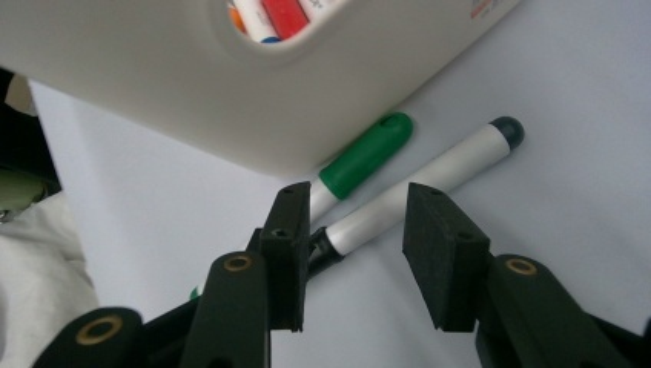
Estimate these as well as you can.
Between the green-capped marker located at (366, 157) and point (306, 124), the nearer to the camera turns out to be point (306, 124).
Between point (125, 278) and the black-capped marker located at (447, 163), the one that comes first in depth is the black-capped marker located at (447, 163).
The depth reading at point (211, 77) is 0.077m.
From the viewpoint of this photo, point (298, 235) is 0.076m away.
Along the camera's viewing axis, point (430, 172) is 0.139m out.
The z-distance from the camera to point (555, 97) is 0.138m.
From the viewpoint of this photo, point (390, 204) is 0.140m away.
